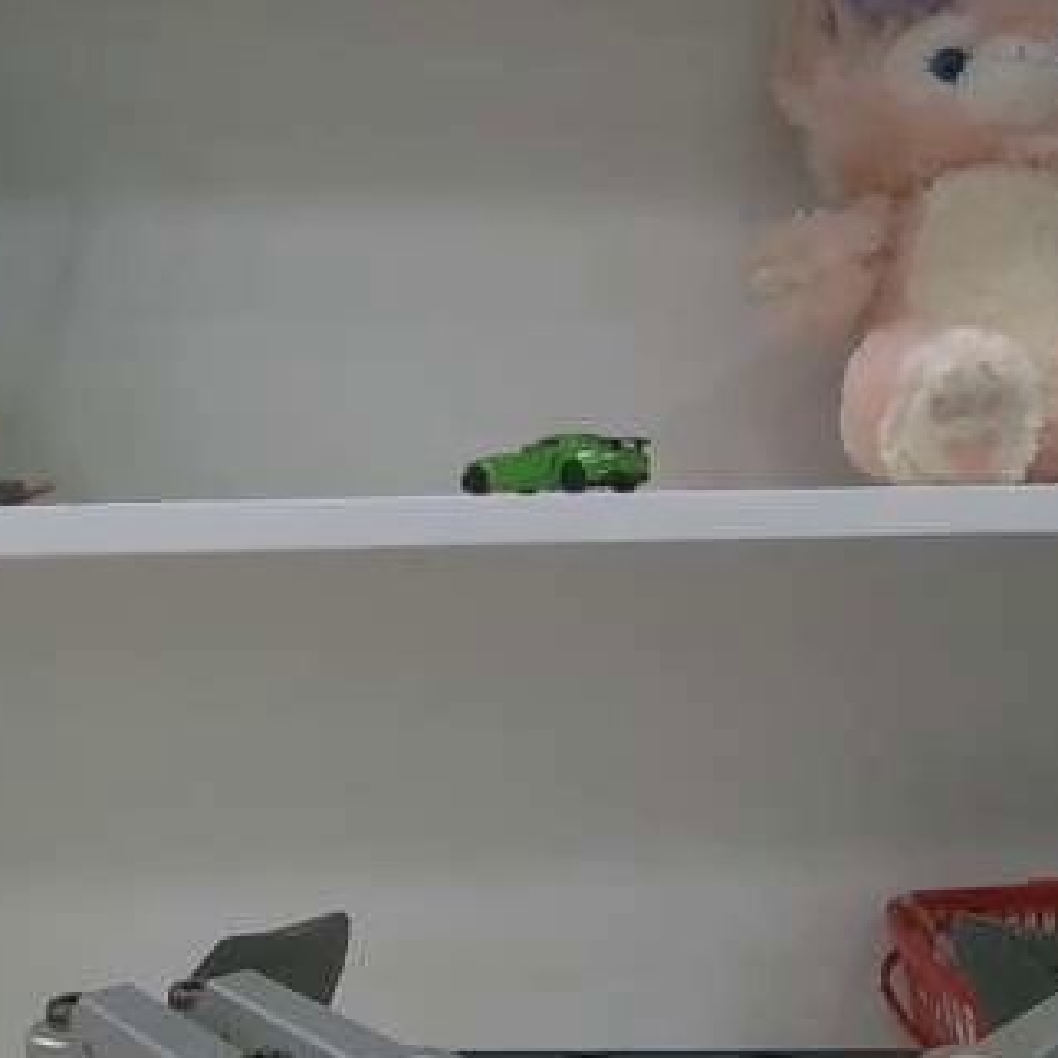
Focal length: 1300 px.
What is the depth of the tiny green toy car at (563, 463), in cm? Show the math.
Real span ≈ 7.7 cm
Edge pixels: (467, 466), (648, 461)
Span in the image = √((648 − 467)² + (466 − 461)²) = 181 px
Distance = focal length × real span / span in the image = 1300 × 7.7 / 181 = 55.3 cm
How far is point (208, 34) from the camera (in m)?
0.675
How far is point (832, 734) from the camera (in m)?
0.745
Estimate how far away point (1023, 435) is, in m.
0.517
